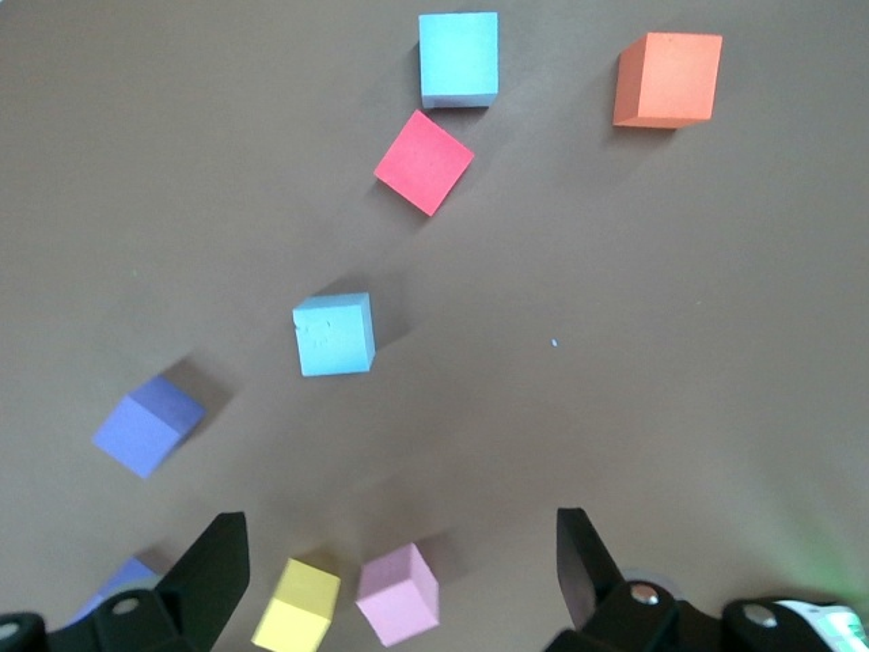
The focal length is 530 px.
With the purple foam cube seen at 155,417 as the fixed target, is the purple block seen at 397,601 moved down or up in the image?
Up
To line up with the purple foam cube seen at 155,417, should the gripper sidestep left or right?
Left
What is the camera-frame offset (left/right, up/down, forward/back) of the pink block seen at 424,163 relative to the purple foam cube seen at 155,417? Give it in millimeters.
246 millimetres to the right / 214 millimetres up / 51 millimetres back
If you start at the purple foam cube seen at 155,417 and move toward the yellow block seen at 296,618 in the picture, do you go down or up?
Down
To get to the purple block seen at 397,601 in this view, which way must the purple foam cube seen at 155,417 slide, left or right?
Right
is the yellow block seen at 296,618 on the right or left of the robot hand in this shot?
Left
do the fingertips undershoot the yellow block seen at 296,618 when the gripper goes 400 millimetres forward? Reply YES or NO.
NO
